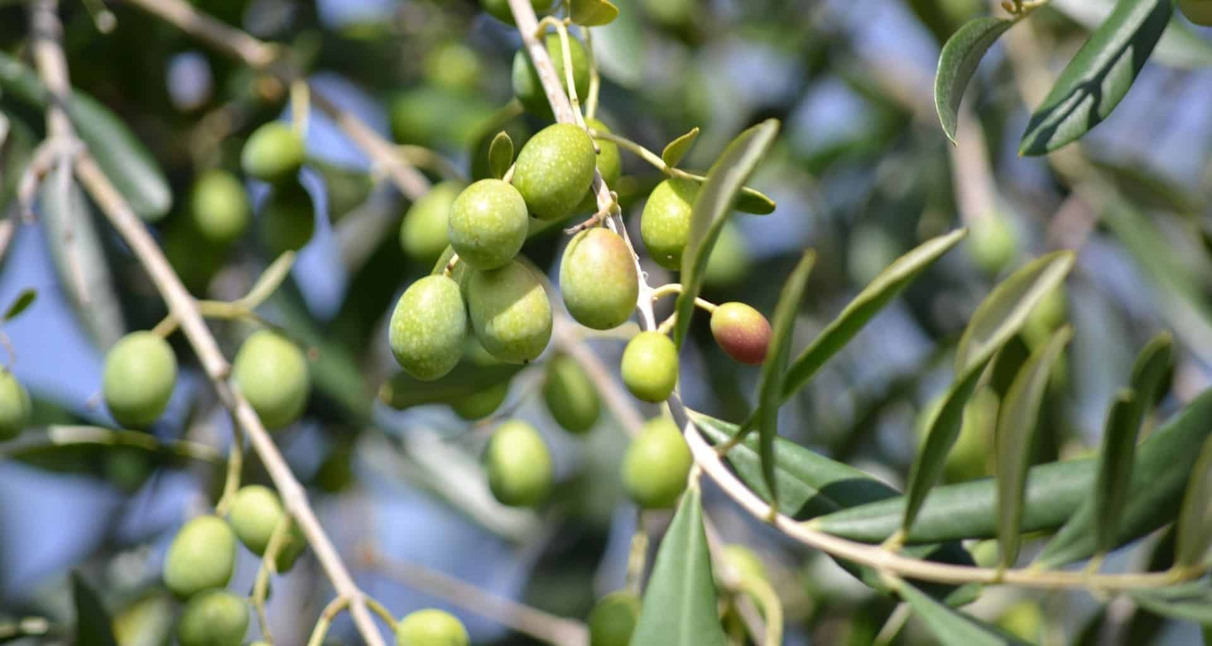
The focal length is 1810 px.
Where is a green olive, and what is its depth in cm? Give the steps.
Position in the image: (510, 313)
Edge pixels: (493, 269), (529, 361)
Span in the image = sqrt((529 - 493)**2 + (361 - 269)**2) = 99 px
Real span ~ 2.0 cm
Distance from the camera = focal length * real span / span in the image = 1810 * 2.0 / 99 = 36.6 cm
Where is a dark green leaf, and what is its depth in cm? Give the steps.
Position in the image: (779, 366)
Edge pixels: (774, 505), (803, 252)
Span in the image = sqrt((803 - 774)**2 + (505 - 252)**2) = 255 px
Real span ~ 4.7 cm
Distance from the camera = focal length * real span / span in the image = 1810 * 4.7 / 255 = 33.4 cm
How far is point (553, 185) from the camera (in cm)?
35.2
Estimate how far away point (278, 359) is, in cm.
50.7
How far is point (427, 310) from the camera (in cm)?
36.4
